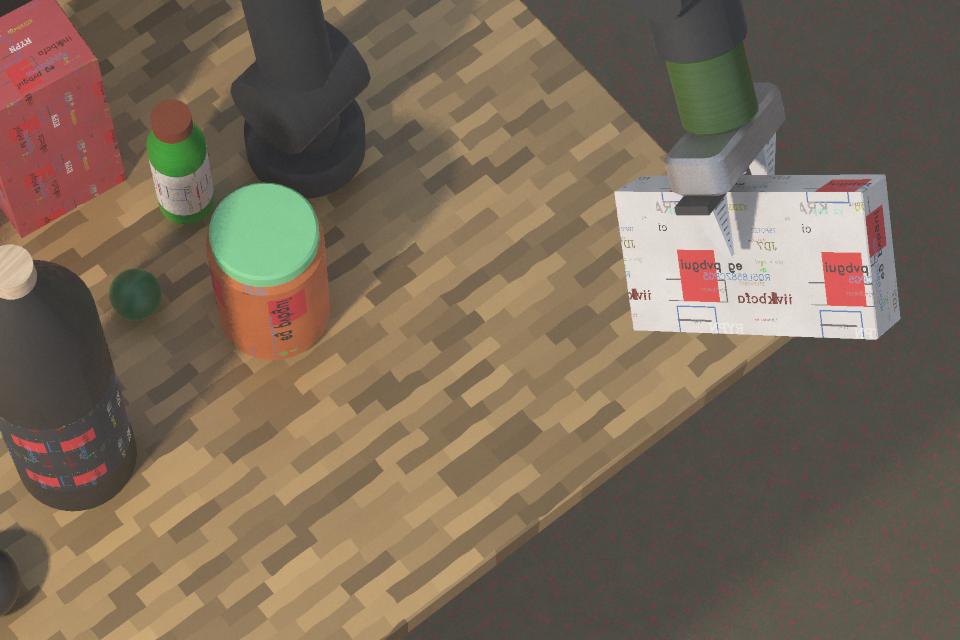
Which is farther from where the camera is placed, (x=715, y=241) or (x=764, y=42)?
(x=764, y=42)

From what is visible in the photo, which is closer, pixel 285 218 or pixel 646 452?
pixel 285 218

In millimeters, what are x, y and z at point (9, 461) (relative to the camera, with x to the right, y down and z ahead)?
(-346, 104, 1667)

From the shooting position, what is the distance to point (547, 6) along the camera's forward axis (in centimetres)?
274.6

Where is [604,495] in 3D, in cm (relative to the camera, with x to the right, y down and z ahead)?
(13.6, 19.2, 247.9)

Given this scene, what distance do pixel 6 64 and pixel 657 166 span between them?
51.2 centimetres

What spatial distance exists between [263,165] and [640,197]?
43.7cm

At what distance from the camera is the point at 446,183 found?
177.5cm

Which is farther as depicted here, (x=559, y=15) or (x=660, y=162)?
(x=559, y=15)

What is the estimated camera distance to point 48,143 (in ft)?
5.440

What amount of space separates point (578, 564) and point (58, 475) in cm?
96.0

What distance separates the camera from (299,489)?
1663mm

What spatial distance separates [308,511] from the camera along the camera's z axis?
1.656m

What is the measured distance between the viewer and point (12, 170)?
5.440 ft

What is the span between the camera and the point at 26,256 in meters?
1.392

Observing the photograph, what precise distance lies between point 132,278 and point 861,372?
43.51 inches

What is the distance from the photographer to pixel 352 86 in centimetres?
168.8
